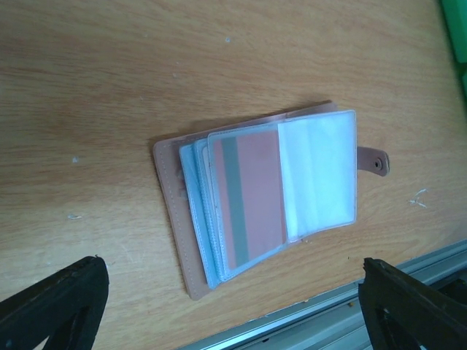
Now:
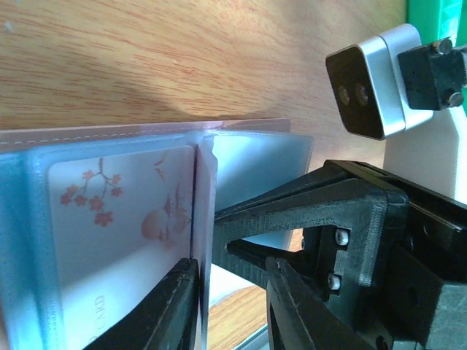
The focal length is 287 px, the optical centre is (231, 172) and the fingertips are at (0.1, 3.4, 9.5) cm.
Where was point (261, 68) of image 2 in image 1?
[304, 81]
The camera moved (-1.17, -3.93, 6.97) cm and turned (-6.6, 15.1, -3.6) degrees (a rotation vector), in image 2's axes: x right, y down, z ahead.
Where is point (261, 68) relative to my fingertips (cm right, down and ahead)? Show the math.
In image 1: (304, 81)
Lens distortion: small
Without the rotation = (304, 81) rotated by (6.6, -15.1, 3.6) degrees = (235, 49)
Parallax in x = 235 − 261 = -26 px
Pixels from centre = 235 − 231 = 4 px
Depth = (focal length × move right − pixels from centre × move ahead) / parallax = (287 × (-1.17) − 4 × 6.97) / (-26) = (-335.79 − 27.88) / (-26) = -363.67 / (-26) = 14.0 cm
Right of the camera = (x − centre x) × depth / focal length = (261 − 231) × 14.0 / 287 = 1.5 cm
Down from the camera = (y − centre y) × depth / focal length = (68 − 172) × 14.0 / 287 = -5.1 cm
Offset = (right, down, depth) − fingertips = (1.5, -5.1, 14.0) − (0.1, 3.4, 9.5) = (1.4, -8.5, 4.5) cm
If I closed now, would that point be between the fingertips? no
